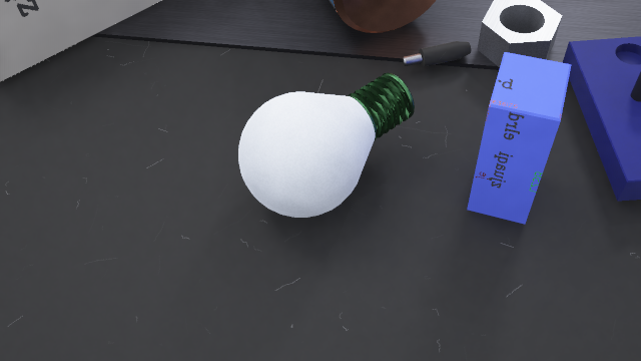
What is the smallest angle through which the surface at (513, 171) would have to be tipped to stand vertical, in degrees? 0°
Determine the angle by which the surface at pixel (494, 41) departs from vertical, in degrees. 0°
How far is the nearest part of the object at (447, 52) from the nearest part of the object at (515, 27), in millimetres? 7 mm
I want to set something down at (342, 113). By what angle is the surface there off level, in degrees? 38°
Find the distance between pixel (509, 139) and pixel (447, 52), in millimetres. 113 mm
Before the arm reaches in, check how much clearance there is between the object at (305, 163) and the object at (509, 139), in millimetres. 36 mm
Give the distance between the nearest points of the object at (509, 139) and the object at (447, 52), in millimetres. 67 mm
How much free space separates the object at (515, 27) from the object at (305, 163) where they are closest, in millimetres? 75 mm
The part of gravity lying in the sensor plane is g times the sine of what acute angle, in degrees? 38°
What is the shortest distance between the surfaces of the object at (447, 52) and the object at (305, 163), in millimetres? 42 mm
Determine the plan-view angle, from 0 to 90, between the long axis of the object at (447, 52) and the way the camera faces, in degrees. 80°
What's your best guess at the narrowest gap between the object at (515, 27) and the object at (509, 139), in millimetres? 64 mm
